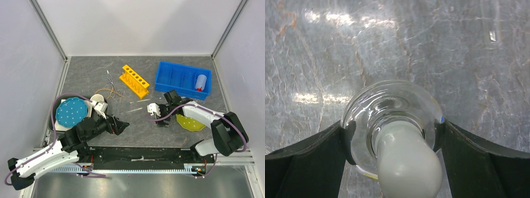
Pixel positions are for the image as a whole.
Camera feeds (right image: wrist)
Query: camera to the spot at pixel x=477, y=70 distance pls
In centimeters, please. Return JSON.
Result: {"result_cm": 17.6}
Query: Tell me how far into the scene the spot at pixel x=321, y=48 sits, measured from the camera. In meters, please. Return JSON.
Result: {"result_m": 0.165}
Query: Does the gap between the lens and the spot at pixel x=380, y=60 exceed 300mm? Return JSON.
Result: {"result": false}
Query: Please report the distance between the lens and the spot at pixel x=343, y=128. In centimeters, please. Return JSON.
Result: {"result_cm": 12.0}
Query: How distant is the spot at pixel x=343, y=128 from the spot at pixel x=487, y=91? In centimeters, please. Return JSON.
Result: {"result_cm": 15.6}
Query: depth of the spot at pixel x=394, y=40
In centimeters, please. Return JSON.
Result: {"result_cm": 16.7}
